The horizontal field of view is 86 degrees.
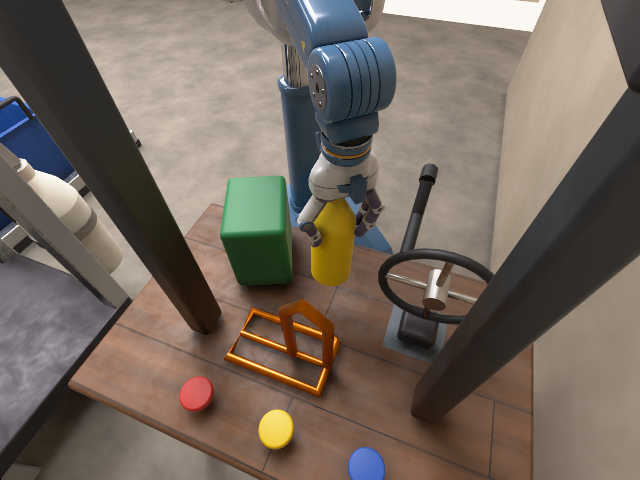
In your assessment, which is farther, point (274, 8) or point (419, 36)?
point (419, 36)

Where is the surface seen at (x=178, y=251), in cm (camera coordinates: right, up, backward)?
(-20.9, -1.7, -51.1)

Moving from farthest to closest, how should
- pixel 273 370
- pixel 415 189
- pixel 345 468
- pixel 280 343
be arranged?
pixel 415 189, pixel 280 343, pixel 273 370, pixel 345 468

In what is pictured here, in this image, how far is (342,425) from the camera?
1.917 ft

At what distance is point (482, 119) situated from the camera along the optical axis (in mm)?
2564

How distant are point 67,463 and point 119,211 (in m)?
1.378

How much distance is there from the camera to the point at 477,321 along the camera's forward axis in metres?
0.338

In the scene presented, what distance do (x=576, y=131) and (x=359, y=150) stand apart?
3.838 ft

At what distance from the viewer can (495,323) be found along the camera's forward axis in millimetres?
299

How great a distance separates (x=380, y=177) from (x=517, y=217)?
2.831 feet

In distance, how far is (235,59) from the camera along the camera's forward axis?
3210mm

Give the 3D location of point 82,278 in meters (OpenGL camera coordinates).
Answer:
(-0.793, -0.129, -1.155)

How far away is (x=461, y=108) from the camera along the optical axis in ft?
8.721

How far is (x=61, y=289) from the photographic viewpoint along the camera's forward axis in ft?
4.526

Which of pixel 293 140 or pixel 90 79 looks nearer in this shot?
pixel 90 79

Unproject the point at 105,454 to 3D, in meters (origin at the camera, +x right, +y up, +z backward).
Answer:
(-0.786, -0.786, -1.268)

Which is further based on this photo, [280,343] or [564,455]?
[564,455]

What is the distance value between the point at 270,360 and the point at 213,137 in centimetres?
215.3

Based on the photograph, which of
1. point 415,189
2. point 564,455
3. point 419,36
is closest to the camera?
point 564,455

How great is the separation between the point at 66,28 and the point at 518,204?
1715 millimetres

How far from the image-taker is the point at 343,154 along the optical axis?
383 millimetres

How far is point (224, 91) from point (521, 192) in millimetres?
2357

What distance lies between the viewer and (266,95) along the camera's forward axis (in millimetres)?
2809
